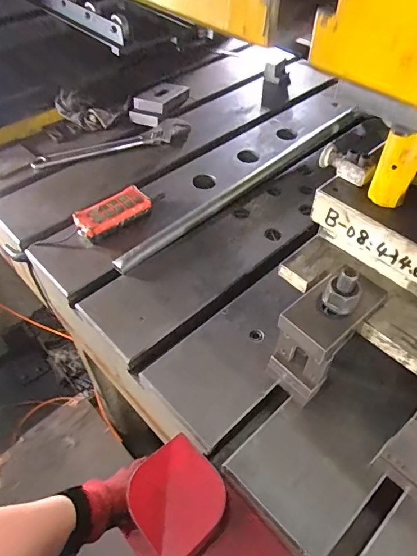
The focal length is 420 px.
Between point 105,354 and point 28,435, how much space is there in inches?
32.93

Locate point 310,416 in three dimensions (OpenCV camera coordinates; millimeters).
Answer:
(161, 218, 660)

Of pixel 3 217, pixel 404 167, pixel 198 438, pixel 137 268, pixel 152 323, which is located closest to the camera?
pixel 404 167

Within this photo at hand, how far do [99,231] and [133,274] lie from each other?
134 millimetres

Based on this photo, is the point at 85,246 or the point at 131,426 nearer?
the point at 85,246

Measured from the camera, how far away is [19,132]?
45.44 inches

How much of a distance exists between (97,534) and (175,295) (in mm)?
433

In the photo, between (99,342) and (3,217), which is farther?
(3,217)

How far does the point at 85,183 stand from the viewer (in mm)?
1033

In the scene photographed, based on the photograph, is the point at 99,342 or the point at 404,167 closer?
the point at 404,167

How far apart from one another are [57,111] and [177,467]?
1080mm

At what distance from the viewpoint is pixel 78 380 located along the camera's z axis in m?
1.901

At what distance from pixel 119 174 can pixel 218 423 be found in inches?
27.28

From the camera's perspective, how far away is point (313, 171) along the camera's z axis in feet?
3.779

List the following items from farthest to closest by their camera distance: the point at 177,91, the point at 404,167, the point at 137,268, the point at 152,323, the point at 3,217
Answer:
1. the point at 177,91
2. the point at 3,217
3. the point at 137,268
4. the point at 152,323
5. the point at 404,167

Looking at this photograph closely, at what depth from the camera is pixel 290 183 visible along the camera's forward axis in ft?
3.698

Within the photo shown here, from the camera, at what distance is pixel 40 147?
1.220m

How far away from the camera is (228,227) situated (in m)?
0.913

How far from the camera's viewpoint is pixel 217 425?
0.674 meters

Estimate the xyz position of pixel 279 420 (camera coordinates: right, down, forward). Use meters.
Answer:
(0.113, 0.227, 0.665)

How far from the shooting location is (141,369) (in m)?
0.733

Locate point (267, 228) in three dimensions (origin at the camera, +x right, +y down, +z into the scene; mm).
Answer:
(133, -110, 935)

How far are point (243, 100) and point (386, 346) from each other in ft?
3.425
